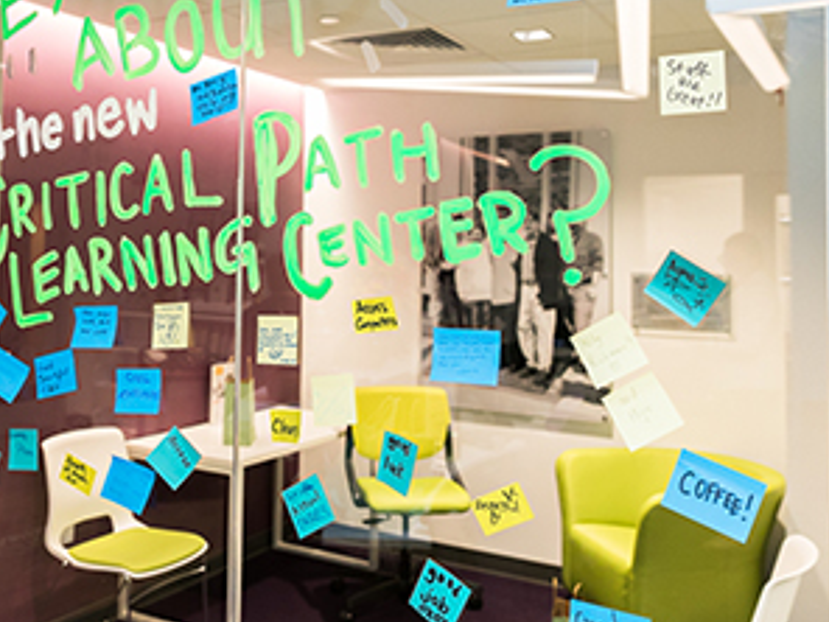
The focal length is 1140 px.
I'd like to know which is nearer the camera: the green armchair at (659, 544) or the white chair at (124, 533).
the green armchair
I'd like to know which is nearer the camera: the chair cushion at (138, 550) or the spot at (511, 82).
the spot at (511, 82)
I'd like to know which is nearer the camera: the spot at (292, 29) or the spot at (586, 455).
the spot at (586, 455)
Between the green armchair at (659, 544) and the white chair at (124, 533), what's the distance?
1.87 meters
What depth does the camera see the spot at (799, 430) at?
2.95 meters
